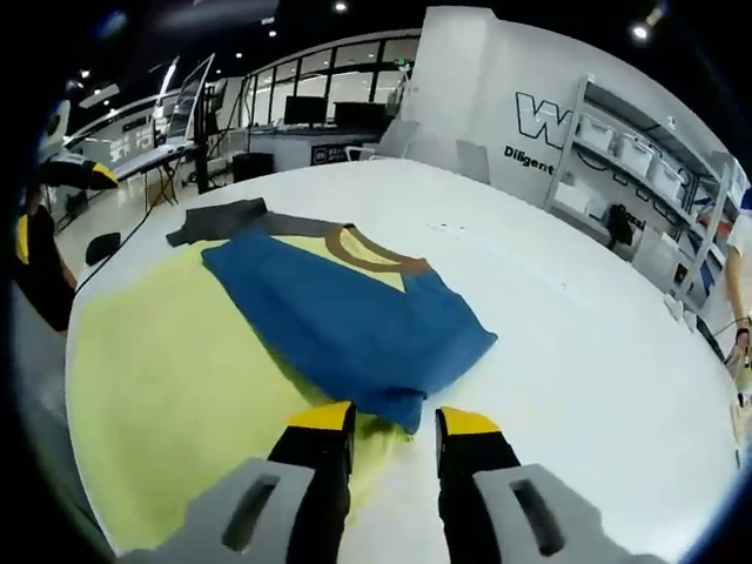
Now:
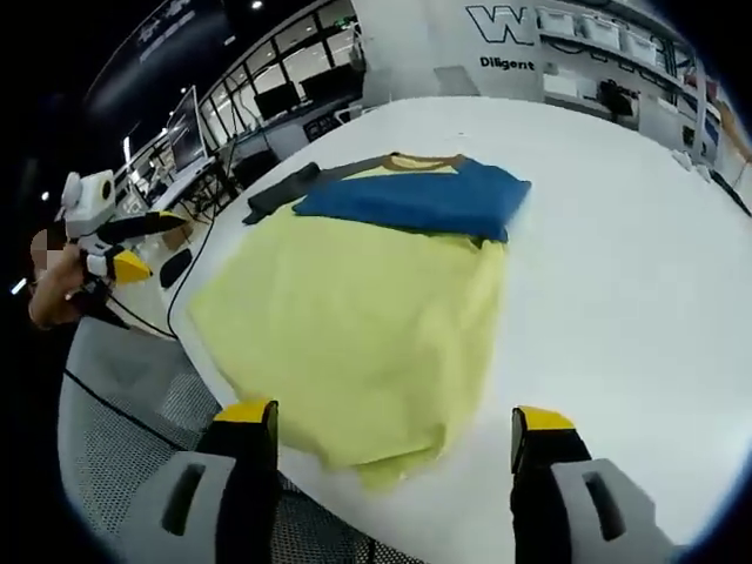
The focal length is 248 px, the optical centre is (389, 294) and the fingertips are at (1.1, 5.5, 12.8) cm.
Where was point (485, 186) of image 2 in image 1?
[429, 326]
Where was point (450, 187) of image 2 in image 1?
[380, 311]
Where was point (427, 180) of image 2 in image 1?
[356, 286]
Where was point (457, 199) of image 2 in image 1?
[378, 338]
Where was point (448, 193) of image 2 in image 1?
[370, 322]
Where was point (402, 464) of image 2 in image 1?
out of view
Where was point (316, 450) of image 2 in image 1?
out of view
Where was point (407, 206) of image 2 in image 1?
[307, 320]
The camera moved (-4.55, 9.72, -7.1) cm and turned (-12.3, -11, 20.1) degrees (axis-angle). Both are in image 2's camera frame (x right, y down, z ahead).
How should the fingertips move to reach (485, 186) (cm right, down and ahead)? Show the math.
Match in image 1: (429, 326)
Lens distortion: too large to triangulate
Depth by eye ≈ 26.4 cm
Right of the camera ≈ 11.6 cm
Down from the camera ≈ -13.1 cm
Offset = (right, down, depth) - fingertips = (11.6, -13.1, 26.4) - (1.1, 5.5, 12.8) = (10.5, -18.6, 13.6) cm
Between the fingers? no
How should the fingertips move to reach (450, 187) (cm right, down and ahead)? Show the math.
Match in image 1: (380, 311)
Lens distortion: too large to triangulate
Depth by eye ≈ 27.6 cm
Right of the camera ≈ 7.4 cm
Down from the camera ≈ -13.1 cm
Offset = (right, down, depth) - fingertips = (7.4, -13.1, 27.6) - (1.1, 5.5, 12.8) = (6.3, -18.6, 14.8) cm
Between the fingers? no
